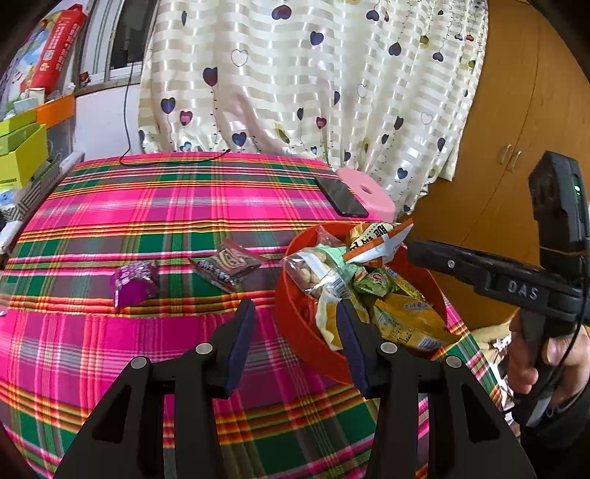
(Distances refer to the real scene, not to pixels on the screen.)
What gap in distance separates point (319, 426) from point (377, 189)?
77.3 cm

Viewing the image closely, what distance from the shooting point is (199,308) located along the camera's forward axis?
0.22 meters

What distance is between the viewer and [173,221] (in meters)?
0.32

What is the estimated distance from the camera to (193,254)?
27.9 centimetres

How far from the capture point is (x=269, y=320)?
237 millimetres

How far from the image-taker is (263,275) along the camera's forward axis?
0.931 feet

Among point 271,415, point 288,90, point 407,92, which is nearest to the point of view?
point 271,415

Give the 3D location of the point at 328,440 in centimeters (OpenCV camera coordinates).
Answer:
(3.2, 17.6, 14.9)

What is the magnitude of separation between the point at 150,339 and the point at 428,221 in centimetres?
114.3

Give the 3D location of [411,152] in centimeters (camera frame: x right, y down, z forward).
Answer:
(49.3, -39.6, 79.2)

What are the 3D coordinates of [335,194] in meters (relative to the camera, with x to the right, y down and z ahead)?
(0.095, -0.120, 0.497)

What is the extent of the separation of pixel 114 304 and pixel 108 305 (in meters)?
0.03

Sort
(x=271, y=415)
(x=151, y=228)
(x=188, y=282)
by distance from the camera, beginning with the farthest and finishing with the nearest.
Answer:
1. (x=151, y=228)
2. (x=188, y=282)
3. (x=271, y=415)

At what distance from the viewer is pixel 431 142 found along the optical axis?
740mm

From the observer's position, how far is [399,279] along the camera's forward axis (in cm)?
28.1

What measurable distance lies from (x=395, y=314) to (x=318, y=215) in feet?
0.86

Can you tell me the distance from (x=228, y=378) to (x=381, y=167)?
3.254ft

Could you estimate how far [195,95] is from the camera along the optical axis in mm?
511

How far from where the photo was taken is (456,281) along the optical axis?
84.5 cm

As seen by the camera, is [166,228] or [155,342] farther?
[166,228]

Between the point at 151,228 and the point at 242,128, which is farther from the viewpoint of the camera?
the point at 242,128

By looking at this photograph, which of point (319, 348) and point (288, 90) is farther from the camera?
point (288, 90)

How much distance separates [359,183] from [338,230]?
51.8 centimetres
